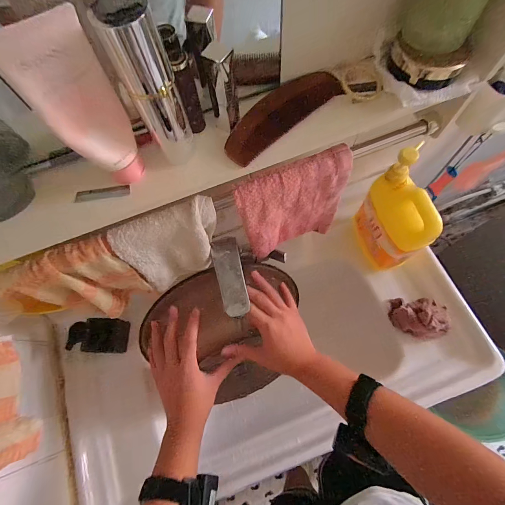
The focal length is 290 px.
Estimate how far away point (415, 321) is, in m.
0.570
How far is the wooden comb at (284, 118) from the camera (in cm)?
31.5
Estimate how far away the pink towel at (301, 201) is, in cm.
46.5
